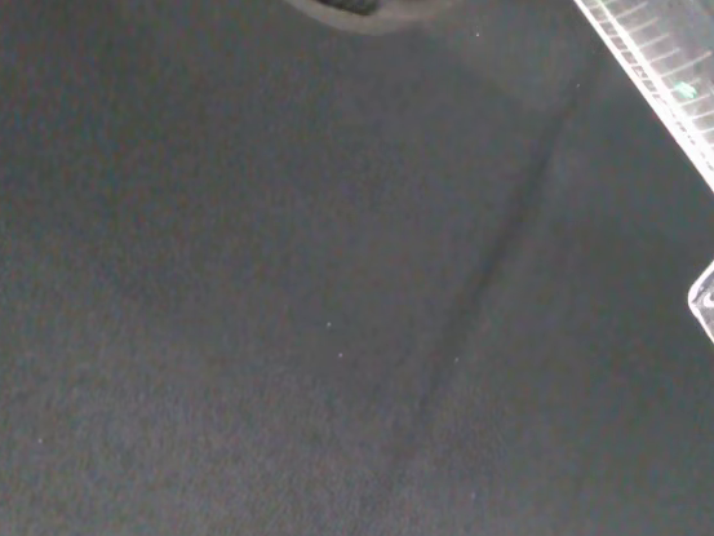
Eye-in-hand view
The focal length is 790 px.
Q: Report the point-to-point distance between the spot at pixel (186, 506) and the spot at pixel (400, 412).
a. 0.04 metres
b. 0.09 metres
A: b. 0.09 metres
Q: Report the point-to-point distance between the spot at pixel (469, 518) and the spot at pixel (4, 265).
a. 0.20 metres
b. 0.95 metres
c. 0.43 metres
A: a. 0.20 metres
Q: Report the point-to-point distance between the spot at pixel (181, 186) and the spot at pixel (83, 44).
a. 0.07 metres
b. 0.05 metres
c. 0.10 metres
A: b. 0.05 metres
Q: Please compare the spot at pixel (395, 377) and the spot at pixel (83, 44) and say which is nearer to the camera.
a. the spot at pixel (395, 377)
b. the spot at pixel (83, 44)
A: b. the spot at pixel (83, 44)
Q: Which sits closer to the camera, the spot at pixel (469, 518) or the spot at pixel (4, 265), in this frame?
a. the spot at pixel (4, 265)
b. the spot at pixel (469, 518)
A: a. the spot at pixel (4, 265)
Q: Work out how far the spot at pixel (400, 412) is from the camera's viewpoint.
a. 0.30 metres
b. 0.55 metres
A: a. 0.30 metres
Q: Looking at this photo, what's the depth of the spot at pixel (181, 186)?
a. 0.26 metres
b. 0.16 metres
A: a. 0.26 metres
Q: How far does the camera sit from the spot at pixel (186, 506)?
a. 0.52 metres
b. 0.28 metres
c. 0.98 metres
d. 1.84 metres
A: b. 0.28 metres
